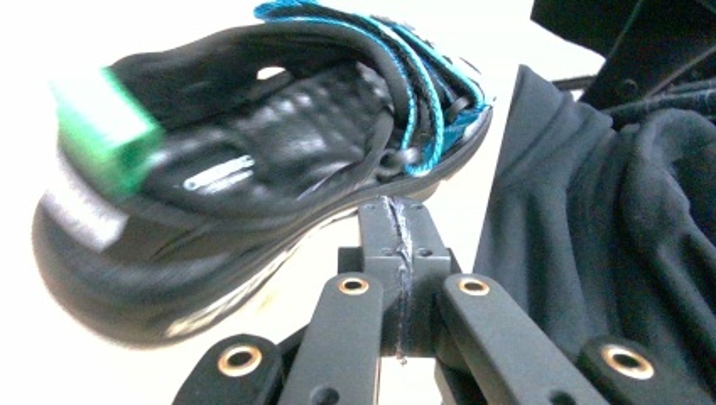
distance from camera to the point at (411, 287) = 8.2 centimeters.
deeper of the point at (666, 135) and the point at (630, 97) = The point at (630, 97).
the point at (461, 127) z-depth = 16.7 centimeters.
